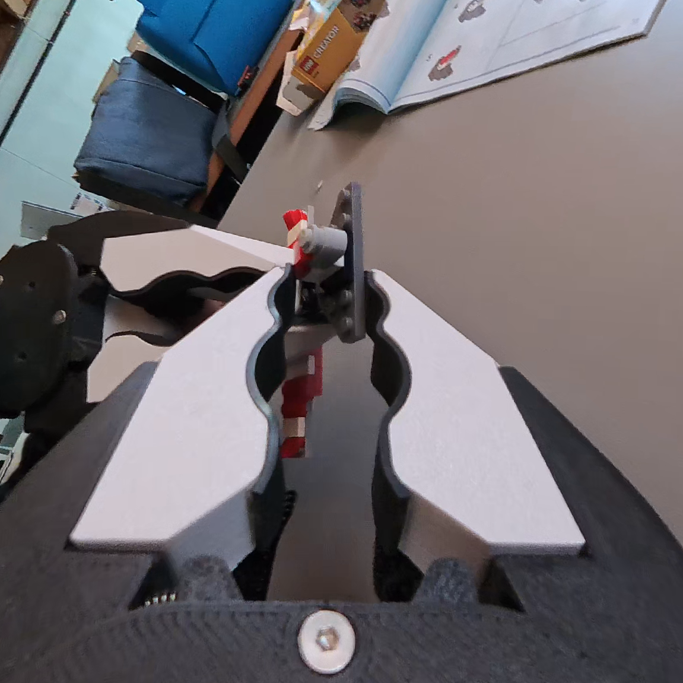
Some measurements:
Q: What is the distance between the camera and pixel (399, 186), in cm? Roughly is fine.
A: 30 centimetres or so.
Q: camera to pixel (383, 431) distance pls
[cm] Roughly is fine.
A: 8 centimetres.
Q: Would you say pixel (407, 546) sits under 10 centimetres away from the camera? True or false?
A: true
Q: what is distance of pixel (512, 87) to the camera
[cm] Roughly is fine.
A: The depth is 24 centimetres.
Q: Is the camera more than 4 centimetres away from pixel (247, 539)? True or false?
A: true
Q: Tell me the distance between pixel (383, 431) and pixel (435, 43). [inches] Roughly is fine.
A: ~13 inches
